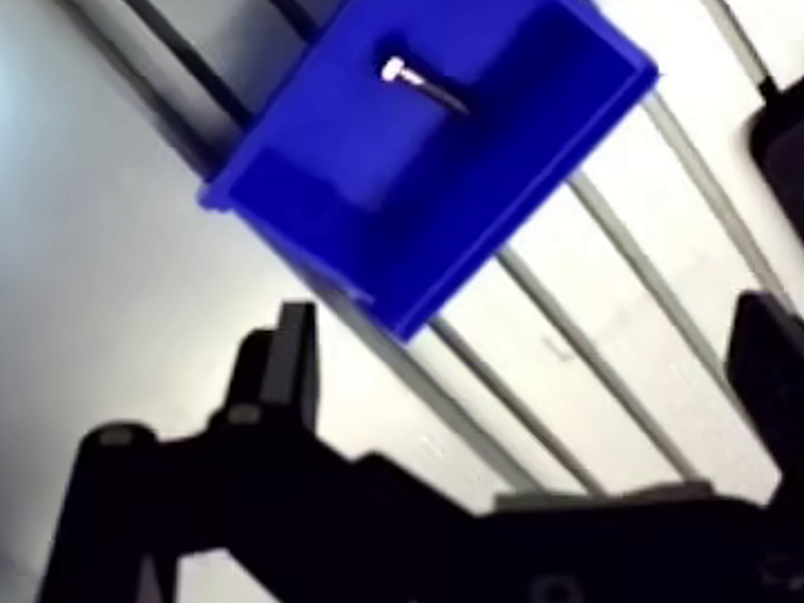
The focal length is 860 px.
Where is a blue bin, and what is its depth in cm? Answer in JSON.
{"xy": [385, 184], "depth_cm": 39.8}
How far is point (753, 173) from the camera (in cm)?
38.5
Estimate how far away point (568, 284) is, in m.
0.42
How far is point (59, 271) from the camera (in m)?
0.42
